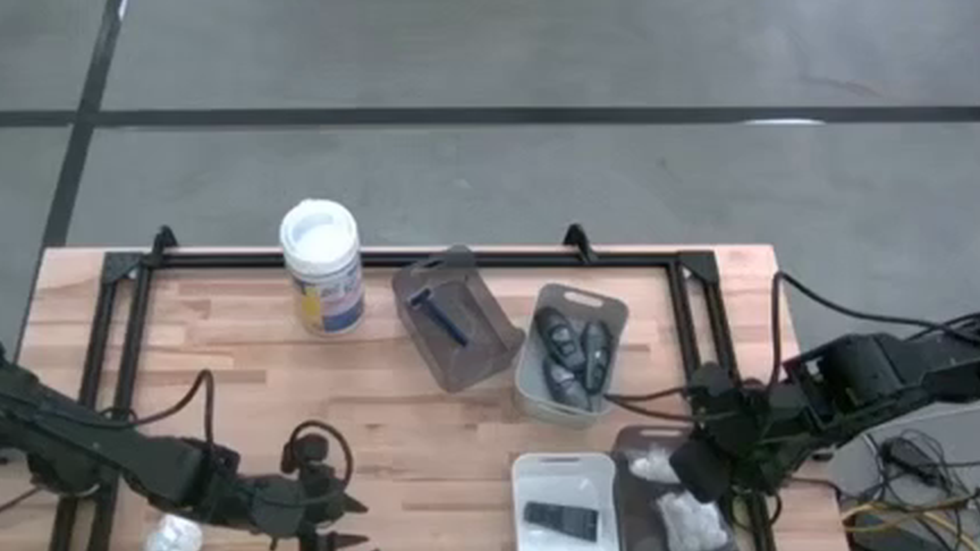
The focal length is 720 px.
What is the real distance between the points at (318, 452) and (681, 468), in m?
0.409
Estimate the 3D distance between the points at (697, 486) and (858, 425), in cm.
16.5
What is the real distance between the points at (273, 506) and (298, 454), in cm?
16.6
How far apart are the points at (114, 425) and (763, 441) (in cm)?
63.1
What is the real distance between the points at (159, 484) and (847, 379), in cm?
67.1
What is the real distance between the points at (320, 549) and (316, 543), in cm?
1.0
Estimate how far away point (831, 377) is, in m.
0.683
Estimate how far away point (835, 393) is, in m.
0.683
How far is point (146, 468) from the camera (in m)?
0.733
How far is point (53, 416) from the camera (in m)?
0.691
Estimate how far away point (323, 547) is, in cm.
82.6
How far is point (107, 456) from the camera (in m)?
0.716
